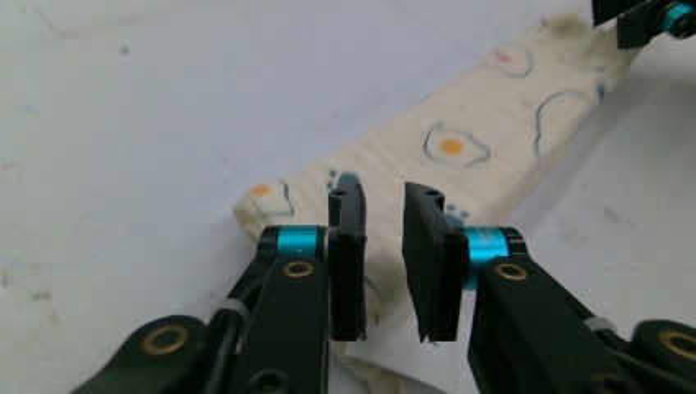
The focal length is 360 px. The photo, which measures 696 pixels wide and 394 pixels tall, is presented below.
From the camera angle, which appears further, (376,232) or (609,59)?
(609,59)

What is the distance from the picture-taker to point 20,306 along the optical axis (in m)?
0.12

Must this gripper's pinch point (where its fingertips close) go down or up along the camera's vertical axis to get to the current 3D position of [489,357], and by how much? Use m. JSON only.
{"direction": "down", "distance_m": 0.024}

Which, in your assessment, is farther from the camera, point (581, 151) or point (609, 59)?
point (609, 59)

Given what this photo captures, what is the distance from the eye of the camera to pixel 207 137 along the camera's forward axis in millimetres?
178

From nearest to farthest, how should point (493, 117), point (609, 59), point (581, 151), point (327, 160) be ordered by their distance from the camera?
point (327, 160) < point (493, 117) < point (581, 151) < point (609, 59)

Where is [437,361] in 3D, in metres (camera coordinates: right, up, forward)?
(0.030, -0.055, 0.118)

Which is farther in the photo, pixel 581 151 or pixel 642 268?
pixel 581 151

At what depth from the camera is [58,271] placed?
0.13 meters

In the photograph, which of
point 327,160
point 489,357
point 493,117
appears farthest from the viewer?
point 493,117

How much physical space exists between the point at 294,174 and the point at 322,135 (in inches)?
1.97

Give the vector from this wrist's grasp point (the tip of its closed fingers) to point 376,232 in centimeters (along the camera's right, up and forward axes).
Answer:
(0.0, -0.4, 0.6)

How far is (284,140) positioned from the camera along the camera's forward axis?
0.18 meters

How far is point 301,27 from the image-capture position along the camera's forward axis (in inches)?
9.72

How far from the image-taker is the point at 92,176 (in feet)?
0.51

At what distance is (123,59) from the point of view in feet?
0.66

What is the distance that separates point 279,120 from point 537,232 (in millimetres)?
144

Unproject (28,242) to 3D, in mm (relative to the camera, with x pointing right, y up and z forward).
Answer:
(-122, -17, 135)

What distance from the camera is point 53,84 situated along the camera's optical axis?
0.596 feet

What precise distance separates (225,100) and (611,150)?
23.5cm

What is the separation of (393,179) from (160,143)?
113 mm

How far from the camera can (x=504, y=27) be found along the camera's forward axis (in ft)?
0.97

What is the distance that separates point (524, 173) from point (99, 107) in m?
0.21

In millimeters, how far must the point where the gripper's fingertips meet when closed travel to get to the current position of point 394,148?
59

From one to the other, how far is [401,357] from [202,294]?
0.250ft

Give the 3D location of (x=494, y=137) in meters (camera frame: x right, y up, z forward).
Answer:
(0.072, 0.030, 0.175)

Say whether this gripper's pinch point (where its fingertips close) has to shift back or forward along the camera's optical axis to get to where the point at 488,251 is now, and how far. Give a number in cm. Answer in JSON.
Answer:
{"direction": "back", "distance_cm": 3.5}
